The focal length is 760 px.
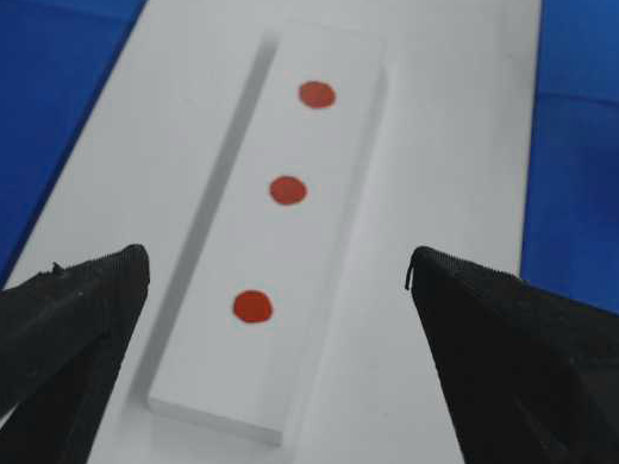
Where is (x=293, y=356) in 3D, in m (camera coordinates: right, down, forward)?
(-0.006, 0.051, 0.314)

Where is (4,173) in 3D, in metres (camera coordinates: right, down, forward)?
(-0.155, -0.030, 0.384)

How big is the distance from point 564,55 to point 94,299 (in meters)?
0.39

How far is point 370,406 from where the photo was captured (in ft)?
1.05

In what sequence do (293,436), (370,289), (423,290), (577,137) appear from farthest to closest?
(577,137), (370,289), (293,436), (423,290)

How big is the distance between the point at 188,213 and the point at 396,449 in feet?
0.48

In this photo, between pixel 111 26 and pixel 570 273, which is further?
pixel 111 26

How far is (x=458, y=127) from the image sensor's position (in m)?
0.41

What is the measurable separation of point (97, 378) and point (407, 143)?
0.29 m

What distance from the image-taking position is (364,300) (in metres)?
0.35

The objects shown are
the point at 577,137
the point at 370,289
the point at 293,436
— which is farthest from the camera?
the point at 577,137

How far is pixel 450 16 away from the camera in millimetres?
459

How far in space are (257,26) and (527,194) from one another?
0.586 ft

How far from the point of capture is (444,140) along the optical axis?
0.41m

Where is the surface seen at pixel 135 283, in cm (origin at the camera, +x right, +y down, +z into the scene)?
(-3.6, 1.1, 15.9)

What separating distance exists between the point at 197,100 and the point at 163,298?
121 millimetres

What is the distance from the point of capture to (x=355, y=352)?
335 millimetres

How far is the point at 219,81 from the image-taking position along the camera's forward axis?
421 millimetres

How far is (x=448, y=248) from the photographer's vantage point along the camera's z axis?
14.51 inches

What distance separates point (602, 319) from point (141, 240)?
27.4 cm

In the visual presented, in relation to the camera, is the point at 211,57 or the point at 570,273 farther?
the point at 211,57

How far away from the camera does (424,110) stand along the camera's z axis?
1.366 ft

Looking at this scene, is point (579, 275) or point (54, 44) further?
point (54, 44)
